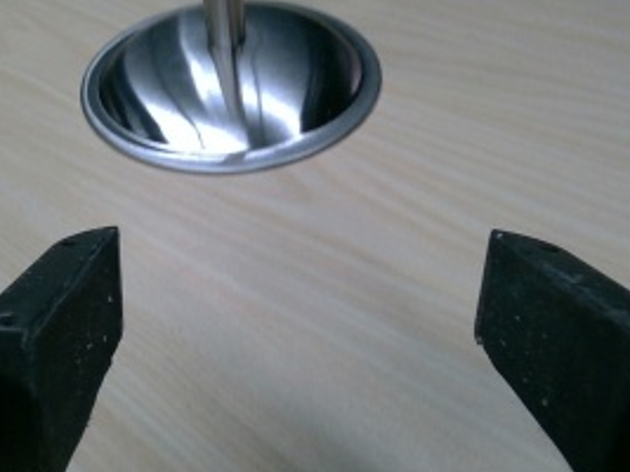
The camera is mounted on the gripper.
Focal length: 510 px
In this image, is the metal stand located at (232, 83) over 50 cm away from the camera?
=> no
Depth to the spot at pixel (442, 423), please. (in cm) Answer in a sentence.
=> Looking through the camera, the spot at pixel (442, 423) is about 15.2 cm away.
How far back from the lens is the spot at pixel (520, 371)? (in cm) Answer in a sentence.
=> The distance between the lens and the spot at pixel (520, 371) is 9.2 cm.
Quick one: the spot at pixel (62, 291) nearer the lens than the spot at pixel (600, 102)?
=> yes
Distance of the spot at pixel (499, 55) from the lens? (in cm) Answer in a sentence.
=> The depth of the spot at pixel (499, 55) is 26.5 cm.
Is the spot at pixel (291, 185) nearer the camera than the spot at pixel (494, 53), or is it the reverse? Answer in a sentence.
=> From the camera's viewpoint, the closer of the spot at pixel (291, 185) and the spot at pixel (494, 53) is the spot at pixel (291, 185).
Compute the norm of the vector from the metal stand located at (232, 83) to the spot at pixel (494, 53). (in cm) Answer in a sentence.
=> distance from the metal stand located at (232, 83) to the spot at pixel (494, 53) is roughly 13.3 cm
